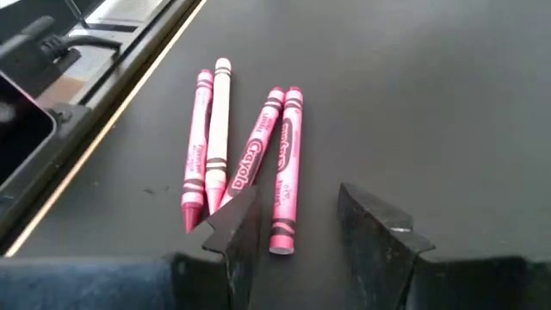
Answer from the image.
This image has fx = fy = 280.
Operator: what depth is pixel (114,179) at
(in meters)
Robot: 0.128 meters
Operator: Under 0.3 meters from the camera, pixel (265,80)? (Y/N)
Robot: Y
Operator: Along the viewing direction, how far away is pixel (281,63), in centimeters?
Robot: 16.6 centimeters
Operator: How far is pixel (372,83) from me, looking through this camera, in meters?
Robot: 0.149 meters
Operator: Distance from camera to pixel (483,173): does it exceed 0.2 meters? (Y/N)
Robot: N
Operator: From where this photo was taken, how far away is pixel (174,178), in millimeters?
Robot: 125 millimeters
